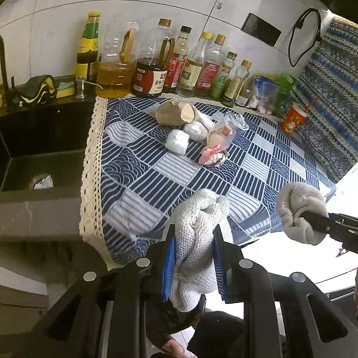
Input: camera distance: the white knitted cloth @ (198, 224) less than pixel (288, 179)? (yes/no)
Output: yes
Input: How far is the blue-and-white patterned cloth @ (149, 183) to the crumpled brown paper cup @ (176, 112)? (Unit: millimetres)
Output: approximately 174 millimetres
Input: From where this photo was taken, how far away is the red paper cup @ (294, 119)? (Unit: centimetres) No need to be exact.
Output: approximately 61 centimetres
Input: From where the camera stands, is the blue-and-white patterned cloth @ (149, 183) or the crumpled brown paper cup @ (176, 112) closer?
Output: the blue-and-white patterned cloth
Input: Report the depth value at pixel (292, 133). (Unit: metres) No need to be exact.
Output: approximately 0.69 metres
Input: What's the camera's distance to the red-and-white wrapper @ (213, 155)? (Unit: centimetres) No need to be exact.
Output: approximately 35 centimetres
